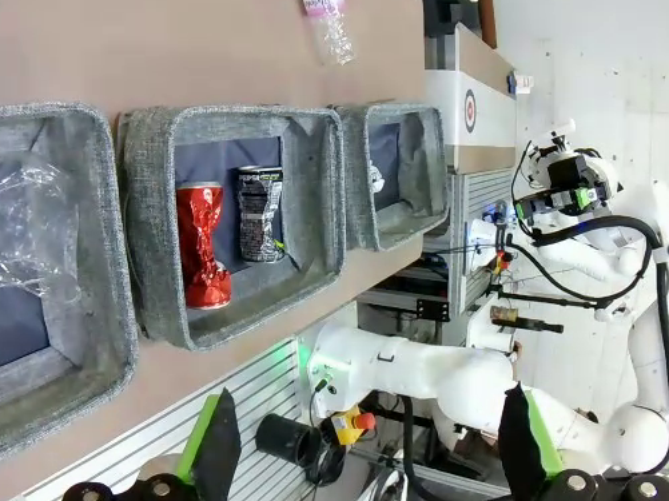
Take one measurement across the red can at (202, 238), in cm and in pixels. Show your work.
Physical size ~ 12.2 cm
Edges: (198, 184), (209, 308)
Size in pixels = sqrt((209 - 198)**2 + (308 - 184)**2) = 124 px
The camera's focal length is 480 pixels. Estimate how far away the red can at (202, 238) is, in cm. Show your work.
Depth = focal length * physical size / size in pixels = 480 * 12.2 / 124 = 47.2 cm
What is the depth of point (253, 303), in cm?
55.9
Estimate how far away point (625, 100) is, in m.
2.956
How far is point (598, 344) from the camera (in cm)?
338.6
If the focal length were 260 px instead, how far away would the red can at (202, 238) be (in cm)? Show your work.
Depth = focal length * physical size / size in pixels = 260 * 12.2 / 124 = 25.6 cm
